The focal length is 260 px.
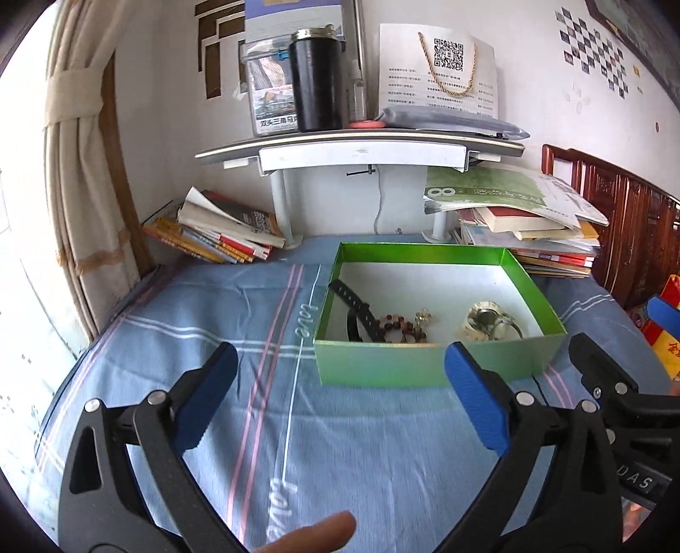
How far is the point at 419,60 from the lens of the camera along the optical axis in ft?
1.060

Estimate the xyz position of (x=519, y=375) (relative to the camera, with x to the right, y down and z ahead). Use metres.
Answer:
(0.210, 0.123, 0.233)

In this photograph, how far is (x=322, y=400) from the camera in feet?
0.830

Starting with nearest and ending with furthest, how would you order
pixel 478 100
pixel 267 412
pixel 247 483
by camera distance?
1. pixel 247 483
2. pixel 267 412
3. pixel 478 100

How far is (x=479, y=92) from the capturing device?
34.6 centimetres

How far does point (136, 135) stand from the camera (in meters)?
0.391

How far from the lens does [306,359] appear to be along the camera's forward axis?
0.991 feet

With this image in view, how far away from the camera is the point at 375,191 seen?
57.8 cm

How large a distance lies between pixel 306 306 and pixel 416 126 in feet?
0.997

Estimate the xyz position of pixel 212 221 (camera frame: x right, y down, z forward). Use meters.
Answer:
(-0.234, -0.089, 0.435)

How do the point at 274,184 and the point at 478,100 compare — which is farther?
the point at 274,184

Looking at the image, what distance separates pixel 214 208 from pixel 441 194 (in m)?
0.381

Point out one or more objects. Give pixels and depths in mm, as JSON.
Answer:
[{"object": "blue striped cloth-covered desk", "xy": [382, 446], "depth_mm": 201}, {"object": "open green cardboard box", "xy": [425, 366], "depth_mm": 231}]

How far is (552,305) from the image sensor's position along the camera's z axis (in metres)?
0.321

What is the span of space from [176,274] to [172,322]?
0.562 ft

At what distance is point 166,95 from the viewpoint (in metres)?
0.436

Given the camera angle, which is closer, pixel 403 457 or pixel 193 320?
pixel 403 457

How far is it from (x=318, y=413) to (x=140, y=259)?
47.6 cm
